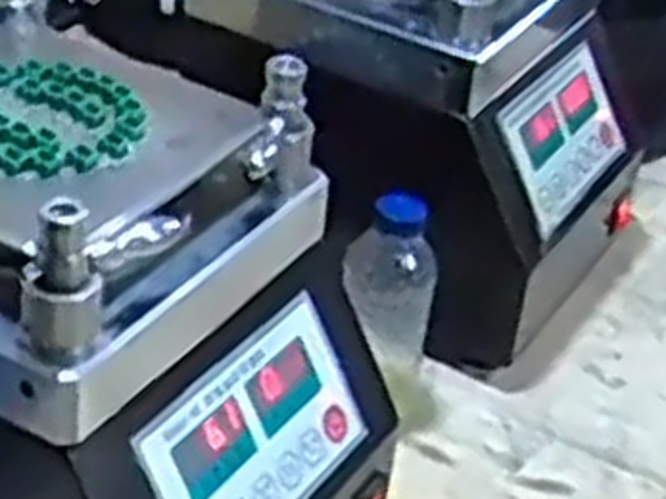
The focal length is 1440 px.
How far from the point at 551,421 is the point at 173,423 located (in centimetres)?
40.3

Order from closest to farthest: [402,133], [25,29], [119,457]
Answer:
[119,457]
[25,29]
[402,133]

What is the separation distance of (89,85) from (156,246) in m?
0.12

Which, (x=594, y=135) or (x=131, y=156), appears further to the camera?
(x=594, y=135)

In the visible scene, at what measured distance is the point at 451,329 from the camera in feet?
3.35

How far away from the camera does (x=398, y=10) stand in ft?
3.09

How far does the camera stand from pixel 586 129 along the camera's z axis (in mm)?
1043

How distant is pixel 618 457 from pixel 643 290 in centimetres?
21.4

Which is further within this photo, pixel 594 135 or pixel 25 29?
pixel 594 135

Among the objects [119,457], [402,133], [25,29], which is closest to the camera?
[119,457]

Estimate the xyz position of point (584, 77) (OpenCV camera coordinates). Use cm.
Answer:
(18.2, -12.5, 104.8)

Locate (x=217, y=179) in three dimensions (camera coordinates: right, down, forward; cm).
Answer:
(-5.9, -3.6, 74.2)

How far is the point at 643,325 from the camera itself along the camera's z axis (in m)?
1.13

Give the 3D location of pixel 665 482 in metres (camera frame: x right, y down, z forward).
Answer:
(0.221, 0.155, 0.975)

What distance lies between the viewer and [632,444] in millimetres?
995

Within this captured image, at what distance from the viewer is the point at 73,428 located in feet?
2.02

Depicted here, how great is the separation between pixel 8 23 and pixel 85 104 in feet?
0.40

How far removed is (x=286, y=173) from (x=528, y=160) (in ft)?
0.93

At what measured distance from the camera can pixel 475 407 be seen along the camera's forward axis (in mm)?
1005

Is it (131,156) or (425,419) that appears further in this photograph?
(425,419)

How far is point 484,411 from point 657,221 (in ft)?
1.06

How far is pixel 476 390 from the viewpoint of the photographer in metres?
1.02

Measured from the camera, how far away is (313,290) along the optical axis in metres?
0.78
